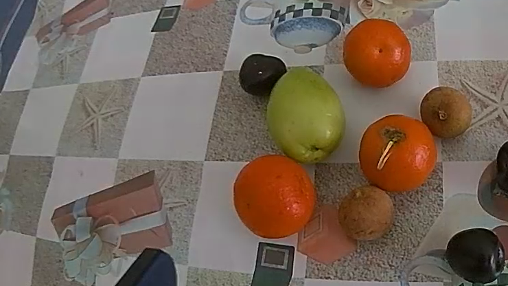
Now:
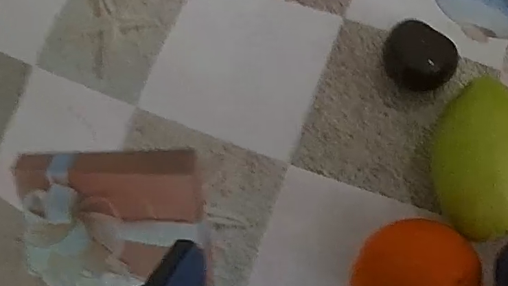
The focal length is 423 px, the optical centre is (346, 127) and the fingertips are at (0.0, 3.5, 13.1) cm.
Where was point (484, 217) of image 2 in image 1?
[293, 141]
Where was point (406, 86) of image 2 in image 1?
[259, 95]
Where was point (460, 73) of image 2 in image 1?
[285, 74]
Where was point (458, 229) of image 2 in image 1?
[290, 158]
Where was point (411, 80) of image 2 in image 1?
[257, 89]
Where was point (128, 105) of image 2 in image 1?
[113, 159]
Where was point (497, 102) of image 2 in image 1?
[293, 78]
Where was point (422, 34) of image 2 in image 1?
[256, 60]
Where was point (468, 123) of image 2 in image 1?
[274, 94]
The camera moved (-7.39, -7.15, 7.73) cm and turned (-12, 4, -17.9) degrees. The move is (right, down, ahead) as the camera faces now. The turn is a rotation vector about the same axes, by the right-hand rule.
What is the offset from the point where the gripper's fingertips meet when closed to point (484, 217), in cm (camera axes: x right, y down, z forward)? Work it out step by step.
Match in image 1: (293, 141)
Lens distortion: small
Without the rotation = (293, 141) rotated by (12, -4, 17.9) degrees = (274, 30)
Parallax in x = 274 − 484 = -210 px
Pixels from centre = 274 − 346 = -72 px
Depth = (focal length × move right − pixels from centre × move ahead) / parallax = (423 × (-7.39) − (-72) × 7.73) / (-210) = (-3125.97 − (-556.56)) / (-210) = -2569.41 / (-210) = 12.2 cm
Right of the camera ≈ 4.2 cm
Down from the camera ≈ 2.8 cm
Offset = (right, down, depth) − fingertips = (4.2, 2.8, 12.2) − (0.0, 3.5, 13.1) = (4.2, -0.7, -0.9) cm
Between the fingers? maybe
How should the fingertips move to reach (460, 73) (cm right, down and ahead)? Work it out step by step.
Match in image 1: (285, 74)
Lens distortion: small
Without the rotation = (285, 74) rotated by (12, -4, 17.9) degrees = (286, -42)
Parallax in x = 286 − 460 = -174 px
Pixels from centre = 286 − 346 = -60 px
Depth = (focal length × move right − pixels from centre × move ahead) / parallax = (423 × (-7.39) − (-60) × 7.73) / (-174) = (-3125.97 − (-463.8)) / (-174) = -2662.17 / (-174) = 15.3 cm
Right of the camera = (x − centre x) × depth / focal length = (460 − 346) × 15.3 / 423 = 4.1 cm
Down from the camera = (y − centre y) × depth / focal length = (73 − 127) × 15.3 / 423 = -2.0 cm
Offset = (right, down, depth) − fingertips = (4.1, -2.0, 15.3) − (0.0, 3.5, 13.1) = (4.1, -5.5, 2.2) cm
Between the fingers? no
